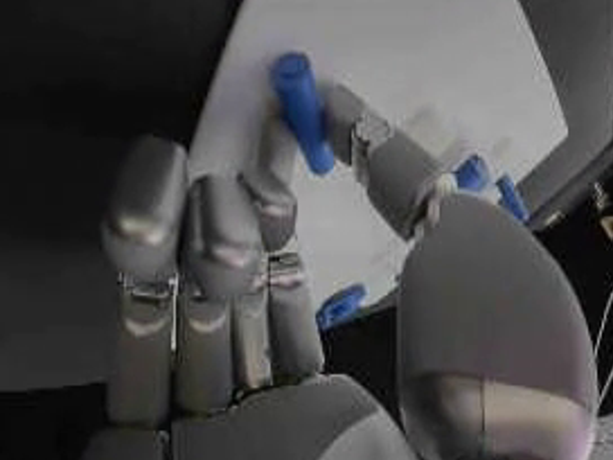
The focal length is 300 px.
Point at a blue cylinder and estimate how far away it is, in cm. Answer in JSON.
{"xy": [294, 82], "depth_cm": 10.0}
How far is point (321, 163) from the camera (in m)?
0.136
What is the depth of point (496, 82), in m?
0.160
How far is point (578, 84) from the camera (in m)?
0.208
